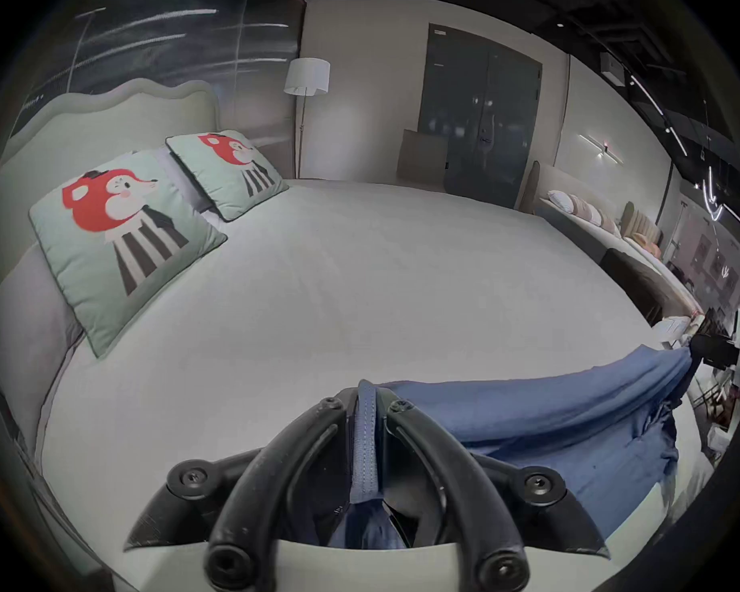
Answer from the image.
Question: the point at (201, 138) or the point at (309, 162) nearer to camera
Options: the point at (309, 162) | the point at (201, 138)
Answer: the point at (201, 138)

Question: Is the point at (449, 227) nearer than 40 in to the camera or not?
Options: No | Yes
Answer: Yes

Question: 40 in: is the point at (487, 234) farther than that from the camera?
Options: Yes | No
Answer: No

Question: Tell me the distance from the viewpoint to the point at (315, 313).
Options: 38.9 in | 13.2 in | 22.7 in
Answer: 13.2 in

Question: Is it the point at (221, 265) or the point at (391, 114) that's farther from the camera?
Options: the point at (221, 265) | the point at (391, 114)
Answer: the point at (391, 114)

